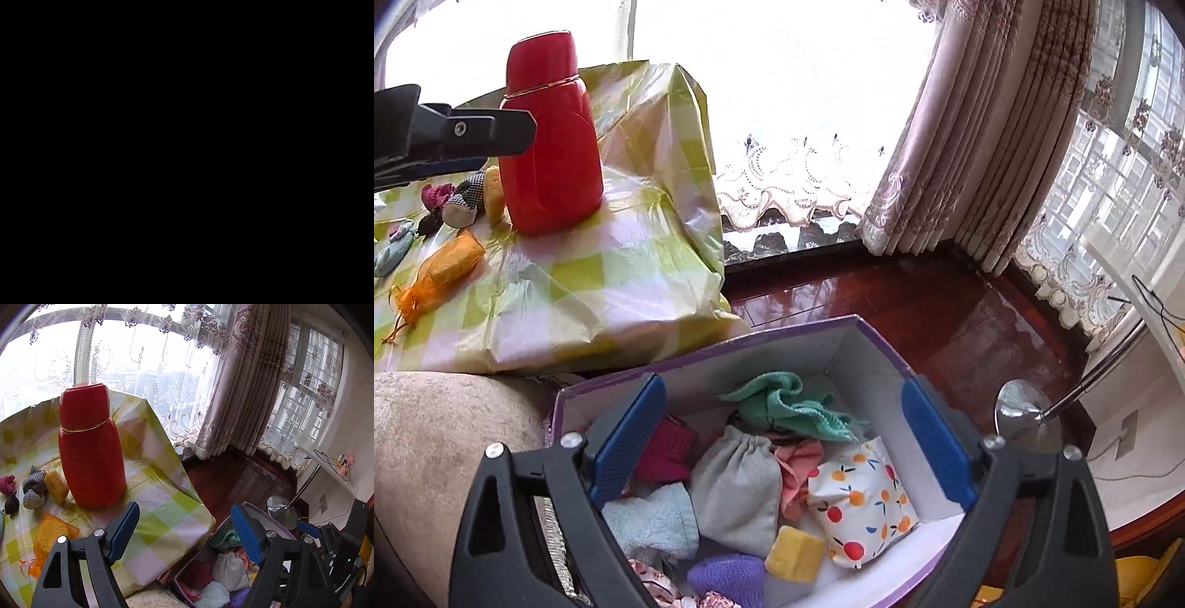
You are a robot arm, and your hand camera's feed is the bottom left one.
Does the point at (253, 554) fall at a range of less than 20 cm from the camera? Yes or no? yes
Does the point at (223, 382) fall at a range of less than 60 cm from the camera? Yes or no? no
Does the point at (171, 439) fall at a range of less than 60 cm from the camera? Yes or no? no
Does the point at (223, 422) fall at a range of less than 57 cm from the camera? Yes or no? no
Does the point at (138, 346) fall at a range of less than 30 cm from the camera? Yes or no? no
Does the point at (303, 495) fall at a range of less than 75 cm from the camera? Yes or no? no
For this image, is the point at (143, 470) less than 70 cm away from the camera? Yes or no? yes
